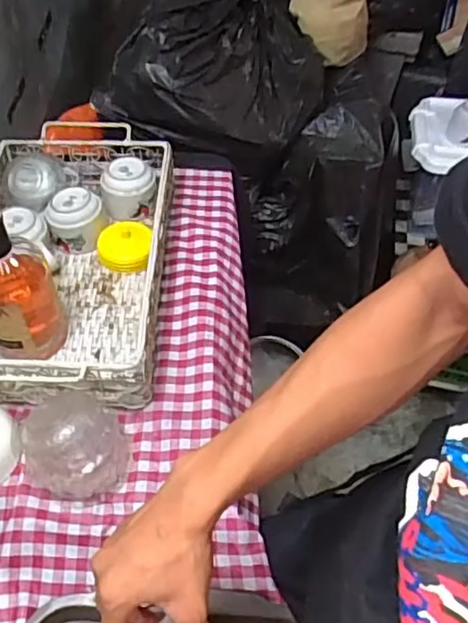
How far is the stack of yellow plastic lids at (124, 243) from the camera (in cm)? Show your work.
Edges: (96, 246), (151, 246)
Actual size ≈ 7.6 cm
Apparent size = 151 − 96 = 55 px
Focal length ≈ 630 px
Depth = focal length × actual size / apparent size = 630 × 7.6 / 55 = 87.1 cm
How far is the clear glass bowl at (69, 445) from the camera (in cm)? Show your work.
Edges: (22, 445), (131, 445)
Actual size ≈ 11.6 cm
Apparent size = 131 − 22 = 109 px
Depth = focal length × actual size / apparent size = 630 × 11.6 / 109 = 67.0 cm
